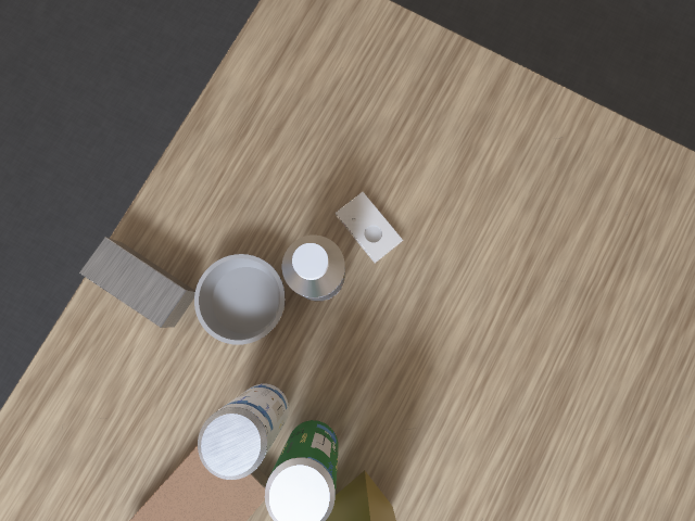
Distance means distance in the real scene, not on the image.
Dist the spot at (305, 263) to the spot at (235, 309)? 14cm
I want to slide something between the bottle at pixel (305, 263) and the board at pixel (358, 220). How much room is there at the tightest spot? 3cm
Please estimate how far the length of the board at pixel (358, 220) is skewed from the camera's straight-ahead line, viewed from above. 39°
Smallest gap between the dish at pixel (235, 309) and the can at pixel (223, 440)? 4cm
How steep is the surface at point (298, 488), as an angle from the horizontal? 0°
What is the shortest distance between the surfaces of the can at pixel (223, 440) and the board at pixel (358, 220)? 17cm
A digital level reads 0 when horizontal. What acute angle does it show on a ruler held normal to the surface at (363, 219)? 89°
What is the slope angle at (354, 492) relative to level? 90°
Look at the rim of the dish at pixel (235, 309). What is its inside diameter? 8cm
